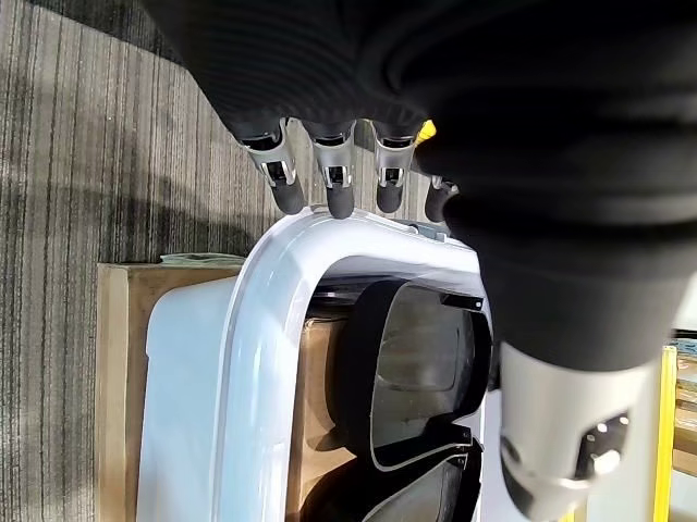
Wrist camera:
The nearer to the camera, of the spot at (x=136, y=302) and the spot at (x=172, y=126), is the spot at (x=136, y=302).
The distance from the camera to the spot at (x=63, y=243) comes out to 0.40 m.
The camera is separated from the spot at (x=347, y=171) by 0.14 m.
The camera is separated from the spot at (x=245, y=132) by 0.10 m.
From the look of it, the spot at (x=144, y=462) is 0.29 m from the camera.
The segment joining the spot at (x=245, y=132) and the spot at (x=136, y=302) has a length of 0.26 m.
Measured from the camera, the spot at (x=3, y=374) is 0.36 m away.
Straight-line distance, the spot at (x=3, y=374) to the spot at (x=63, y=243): 0.15 m.
